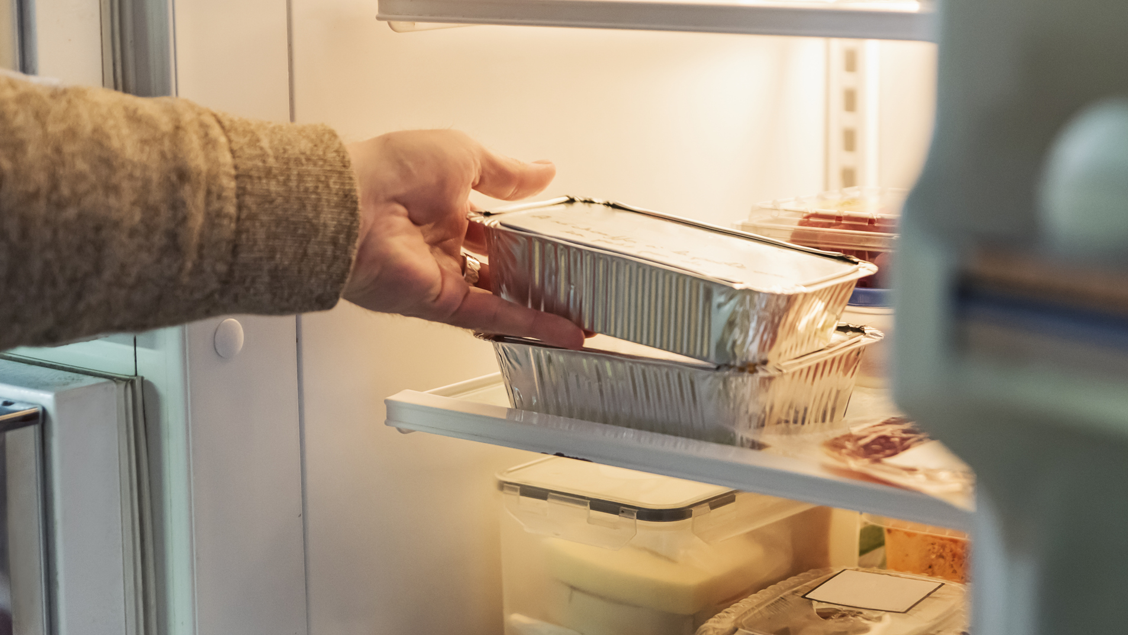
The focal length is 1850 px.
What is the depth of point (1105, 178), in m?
0.531
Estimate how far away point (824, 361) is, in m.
0.891
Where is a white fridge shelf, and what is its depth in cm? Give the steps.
Location: (652, 449)
Edges: (392, 400), (968, 515)
Size in pixels = √((968 − 392)² + (515 − 400)²) = 587 px
True size ≈ 27.9 cm
Depth = focal length × true size ÷ size in pixels = 1850 × 27.9 ÷ 587 = 87.9 cm
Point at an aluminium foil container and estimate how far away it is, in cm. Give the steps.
Location: (670, 280)
Edges: (470, 220), (839, 314)
Size in pixels = √((839 − 470)² + (314 − 220)²) = 381 px
True size ≈ 18.2 cm
Depth = focal length × true size ÷ size in pixels = 1850 × 18.2 ÷ 381 = 88.4 cm
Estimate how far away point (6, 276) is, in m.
0.763
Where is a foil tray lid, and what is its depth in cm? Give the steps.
Location: (677, 243)
Edges: (482, 212), (850, 273)
Size in pixels = √((850 − 482)² + (273 − 212)²) = 373 px
True size ≈ 18.3 cm
Depth = focal length × true size ÷ size in pixels = 1850 × 18.3 ÷ 373 = 90.8 cm
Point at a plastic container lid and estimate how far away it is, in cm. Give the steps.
Location: (615, 488)
Edges: (499, 476), (732, 501)
Size in pixels = √((732 − 499)² + (501 − 476)²) = 234 px
True size ≈ 12.8 cm
Depth = focal length × true size ÷ size in pixels = 1850 × 12.8 ÷ 234 = 101.2 cm
